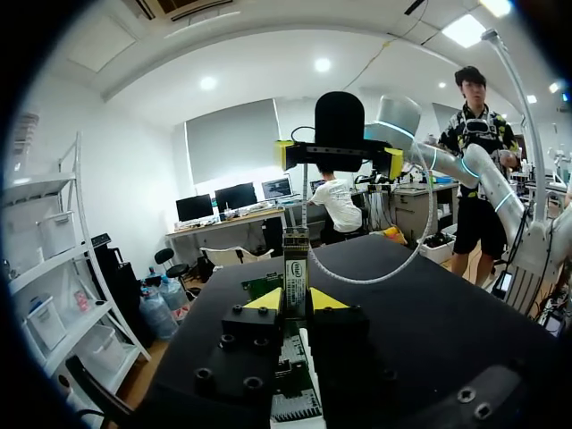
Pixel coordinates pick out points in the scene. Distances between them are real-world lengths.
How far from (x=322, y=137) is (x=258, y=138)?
9.655 ft

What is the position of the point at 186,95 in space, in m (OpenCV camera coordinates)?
(-1.548, -1.757, 1.917)

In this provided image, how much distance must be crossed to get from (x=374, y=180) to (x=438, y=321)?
2181mm

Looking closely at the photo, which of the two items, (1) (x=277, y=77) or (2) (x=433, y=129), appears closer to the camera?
(1) (x=277, y=77)

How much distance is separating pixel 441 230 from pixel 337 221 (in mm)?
1352

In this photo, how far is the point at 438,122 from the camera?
2.980m

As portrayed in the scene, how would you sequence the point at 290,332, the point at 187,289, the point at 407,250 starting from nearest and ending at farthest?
the point at 290,332
the point at 407,250
the point at 187,289

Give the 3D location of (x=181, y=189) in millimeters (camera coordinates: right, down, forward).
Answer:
(-2005, -524, 2877)

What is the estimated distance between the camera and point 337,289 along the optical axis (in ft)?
1.418

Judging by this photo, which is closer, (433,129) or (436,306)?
(436,306)

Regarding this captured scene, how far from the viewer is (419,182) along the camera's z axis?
2.382 m

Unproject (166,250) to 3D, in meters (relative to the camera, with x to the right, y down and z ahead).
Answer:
(-1.545, 0.387, 1.862)

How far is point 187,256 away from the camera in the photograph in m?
2.743

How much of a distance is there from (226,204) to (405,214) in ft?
7.998

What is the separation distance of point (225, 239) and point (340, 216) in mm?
1934

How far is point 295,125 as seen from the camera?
2896 mm

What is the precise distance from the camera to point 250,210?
106.02 inches

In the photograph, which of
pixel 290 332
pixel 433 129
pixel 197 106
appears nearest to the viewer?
pixel 290 332

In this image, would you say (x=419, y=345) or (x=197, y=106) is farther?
(x=197, y=106)

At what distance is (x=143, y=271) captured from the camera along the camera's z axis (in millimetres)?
1641

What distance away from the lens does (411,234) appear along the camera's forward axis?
176.8 cm

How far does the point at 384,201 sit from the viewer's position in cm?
219.6

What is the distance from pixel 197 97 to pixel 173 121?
767mm
